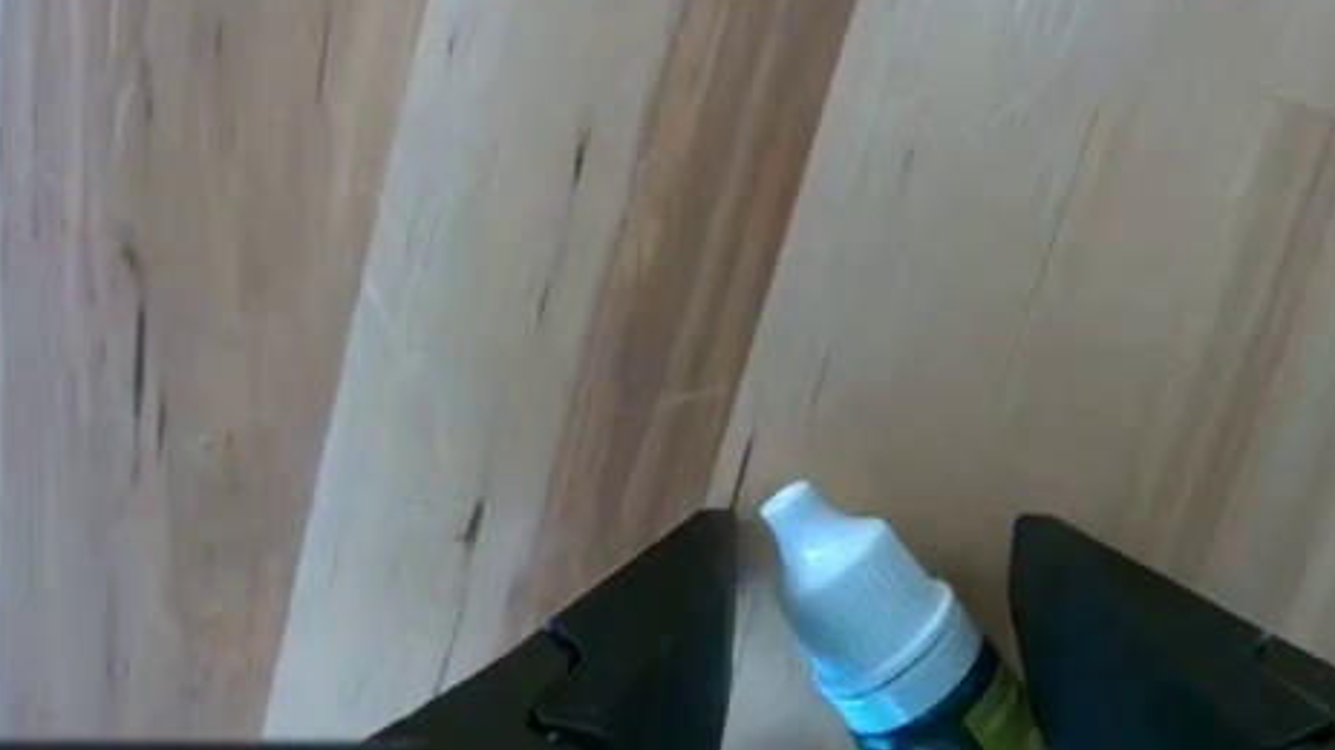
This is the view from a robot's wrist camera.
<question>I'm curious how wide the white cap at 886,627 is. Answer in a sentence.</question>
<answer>Width-wise, the white cap at 886,627 comes in at 1.5 cm.</answer>
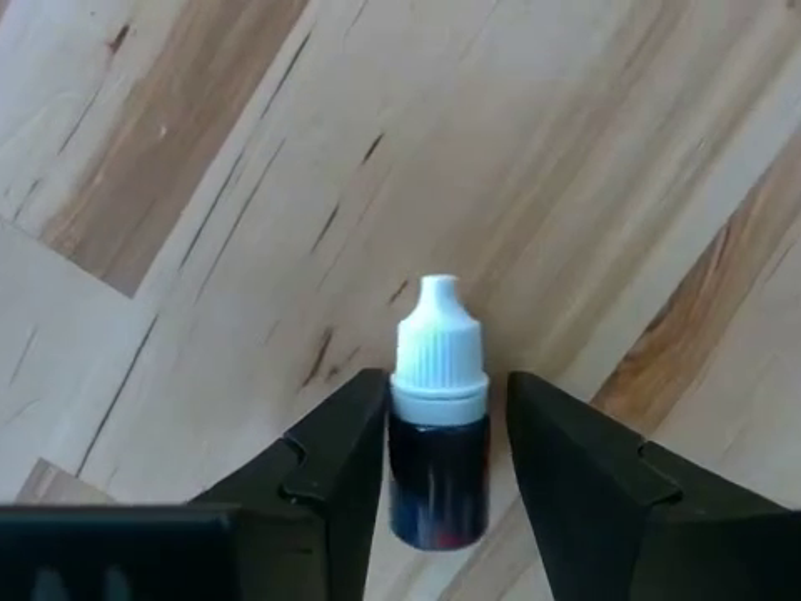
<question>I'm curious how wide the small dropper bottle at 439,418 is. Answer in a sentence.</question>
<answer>Width-wise, the small dropper bottle at 439,418 comes in at 1.6 cm.</answer>
